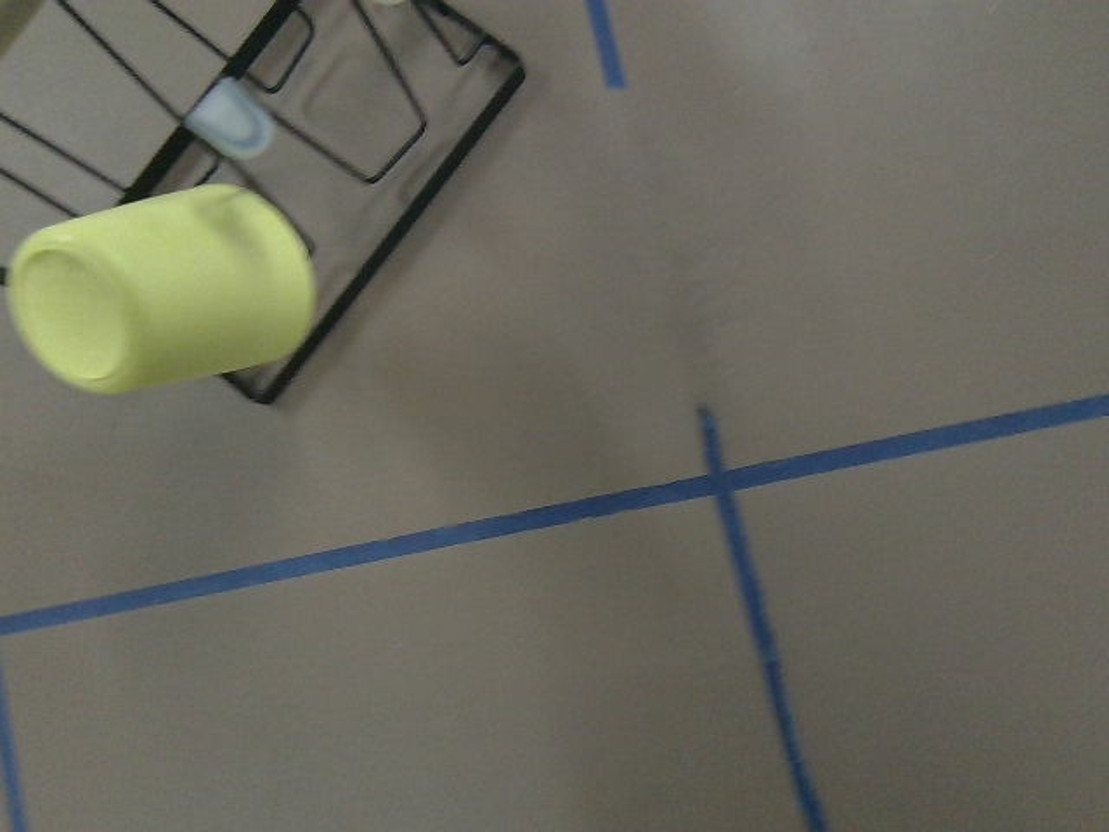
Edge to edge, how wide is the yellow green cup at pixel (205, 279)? 6.9 centimetres
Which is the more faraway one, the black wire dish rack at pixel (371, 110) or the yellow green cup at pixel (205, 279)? the black wire dish rack
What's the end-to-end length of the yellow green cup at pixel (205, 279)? 10.9 centimetres
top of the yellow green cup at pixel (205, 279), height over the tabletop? 15.3 centimetres
